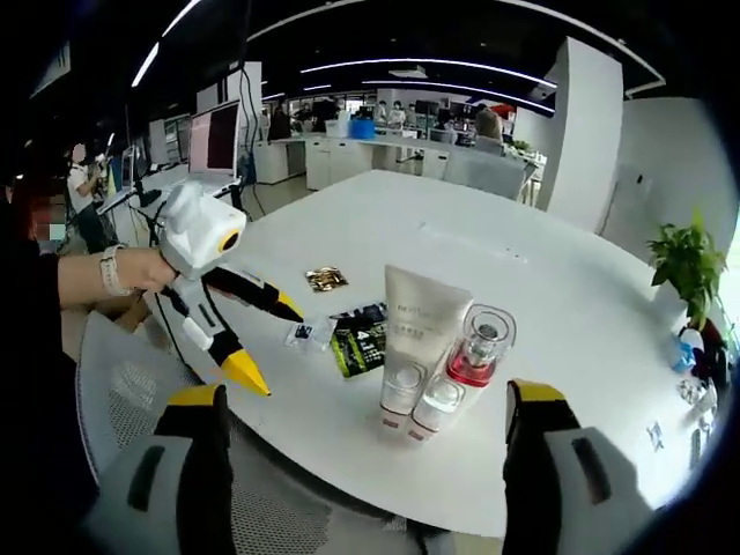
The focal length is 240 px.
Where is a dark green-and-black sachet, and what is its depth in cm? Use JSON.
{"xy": [361, 340], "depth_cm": 33.3}
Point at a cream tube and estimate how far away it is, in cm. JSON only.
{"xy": [417, 339], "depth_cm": 17.0}
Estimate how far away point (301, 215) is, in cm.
67.9
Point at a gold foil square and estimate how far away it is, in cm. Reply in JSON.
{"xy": [325, 278], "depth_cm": 44.9}
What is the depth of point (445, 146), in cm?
253.1
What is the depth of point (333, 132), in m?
2.633
